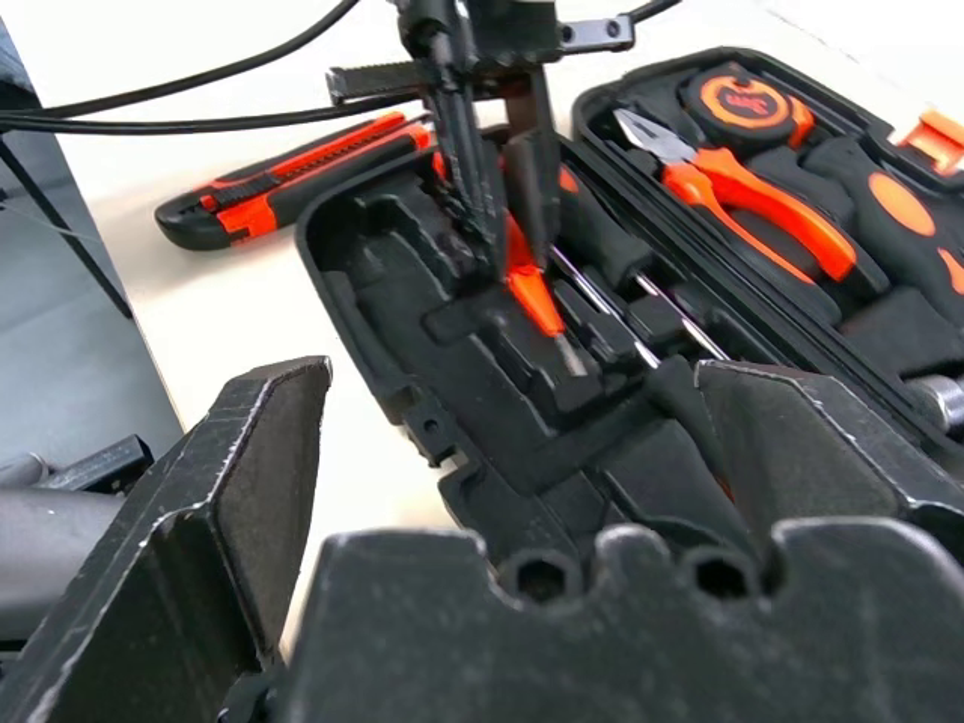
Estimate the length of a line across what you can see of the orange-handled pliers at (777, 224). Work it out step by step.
Actual size ~ 13.8 cm
Endpoints: (614, 113), (878, 293)
Size in the image = sqrt((878 - 614)**2 + (293 - 113)**2) = 320 px
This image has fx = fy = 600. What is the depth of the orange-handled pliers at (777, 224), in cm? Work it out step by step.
Depth = focal length * actual size / size in the image = 600 * 13.8 / 320 = 25.9 cm
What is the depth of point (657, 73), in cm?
29.4
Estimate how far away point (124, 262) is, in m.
0.257
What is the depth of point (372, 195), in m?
0.245
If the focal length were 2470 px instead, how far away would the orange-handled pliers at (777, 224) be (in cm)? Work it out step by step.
Depth = focal length * actual size / size in the image = 2470 * 13.8 / 320 = 106.5 cm
